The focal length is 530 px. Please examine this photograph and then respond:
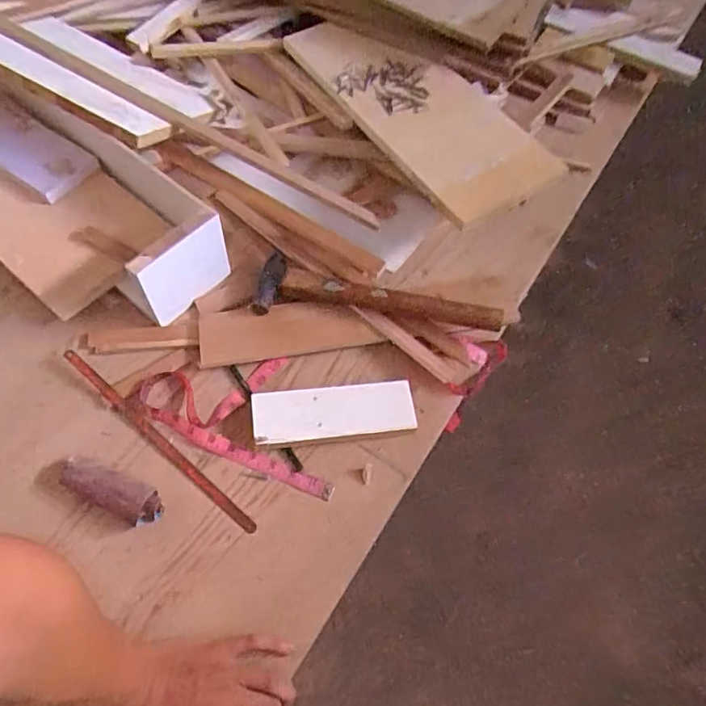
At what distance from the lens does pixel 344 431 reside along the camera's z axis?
0.614 meters

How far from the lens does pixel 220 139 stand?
2.366 feet

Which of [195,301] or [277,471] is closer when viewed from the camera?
[277,471]

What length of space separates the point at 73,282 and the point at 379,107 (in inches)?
18.52

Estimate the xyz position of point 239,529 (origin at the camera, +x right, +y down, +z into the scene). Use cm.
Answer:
(-12.3, 19.2, 57.7)

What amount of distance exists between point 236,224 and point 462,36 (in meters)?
0.407

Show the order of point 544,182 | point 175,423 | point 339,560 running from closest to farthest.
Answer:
point 339,560 → point 175,423 → point 544,182

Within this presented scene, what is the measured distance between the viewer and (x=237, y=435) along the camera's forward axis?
61.1 cm

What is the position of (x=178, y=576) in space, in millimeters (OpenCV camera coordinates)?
(-178, 229, 543)

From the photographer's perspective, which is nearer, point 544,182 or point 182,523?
point 182,523

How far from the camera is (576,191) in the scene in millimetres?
784

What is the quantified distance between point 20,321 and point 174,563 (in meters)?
0.366

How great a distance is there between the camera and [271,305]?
675 mm

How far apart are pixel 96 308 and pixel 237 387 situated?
0.211m

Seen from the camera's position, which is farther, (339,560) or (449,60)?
(449,60)

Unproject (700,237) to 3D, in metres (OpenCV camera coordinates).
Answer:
(0.656, -0.217, 1.000)

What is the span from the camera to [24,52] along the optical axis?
2.379 feet

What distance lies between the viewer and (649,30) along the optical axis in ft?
2.632

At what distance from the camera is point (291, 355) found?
0.667 meters

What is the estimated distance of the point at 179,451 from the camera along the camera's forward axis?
0.609 m

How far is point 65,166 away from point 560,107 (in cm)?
74.8

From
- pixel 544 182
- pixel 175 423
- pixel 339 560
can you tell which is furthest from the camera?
pixel 544 182

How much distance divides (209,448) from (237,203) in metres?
0.348
